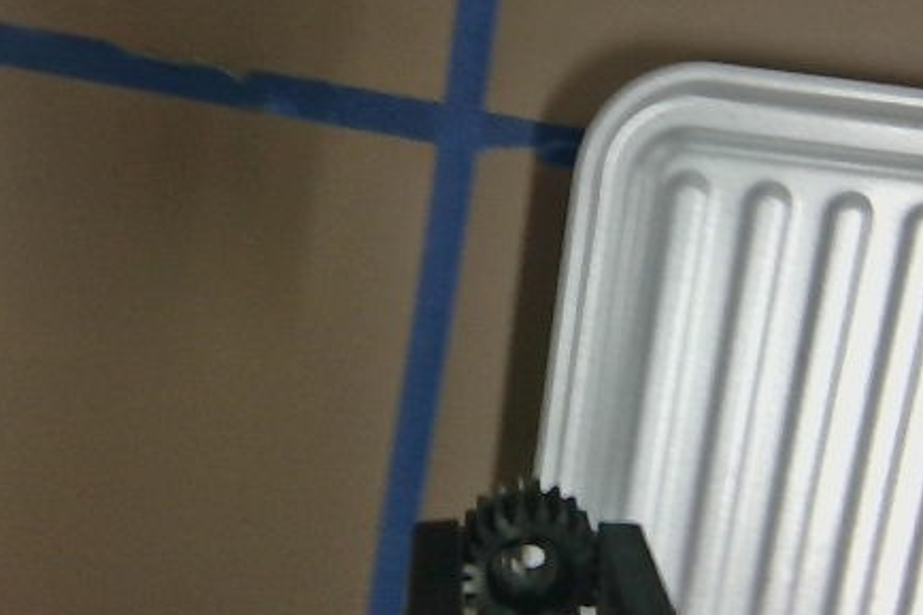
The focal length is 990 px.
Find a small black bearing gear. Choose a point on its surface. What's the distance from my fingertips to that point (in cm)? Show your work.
Where the fingertips would meet: pixel (527, 586), depth ~ 16.0 cm
Small black bearing gear: pixel (528, 537), depth ~ 15.1 cm
Ahead = object depth - fingertip depth = 15.1 - 16.0 = -0.9 cm
Right of the fingertips ~ -0.1 cm
Down from the fingertips ~ -1.1 cm
Distance = sqrt(ahead**2 + right**2 + down**2) = sqrt((-0.9)**2 + (-0.1)**2 + (-1.1)**2) = 1.4 cm
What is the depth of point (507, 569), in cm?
15.0
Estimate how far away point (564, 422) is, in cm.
24.9
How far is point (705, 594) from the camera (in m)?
0.262
